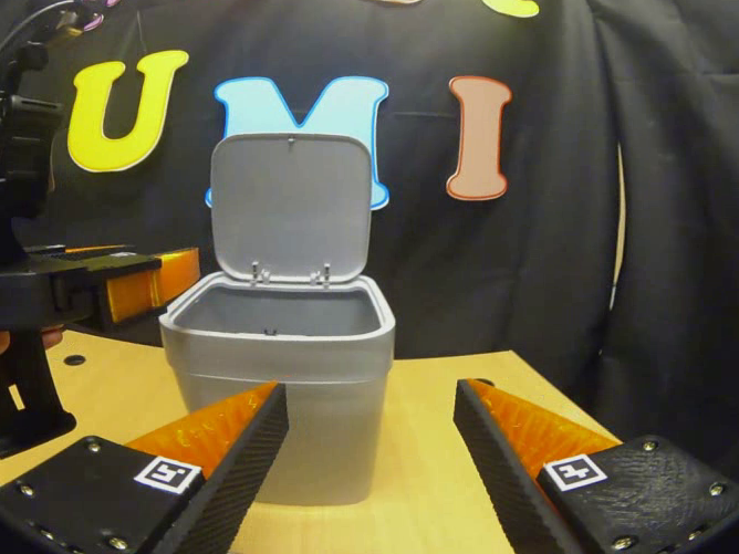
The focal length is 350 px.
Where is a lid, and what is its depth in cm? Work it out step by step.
Pixel: (291, 178)
Opposite edges: (211, 207), (370, 207)
Apparent span = 370 − 211 = 159 px
Actual span ≈ 19.5 cm
Depth = focal length × actual span / apparent span = 350 × 19.5 / 159 = 42.9 cm
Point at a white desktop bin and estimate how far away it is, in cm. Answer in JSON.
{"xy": [281, 319], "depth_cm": 45.2}
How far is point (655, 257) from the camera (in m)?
0.56
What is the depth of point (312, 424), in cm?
24.9
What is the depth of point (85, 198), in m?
0.57
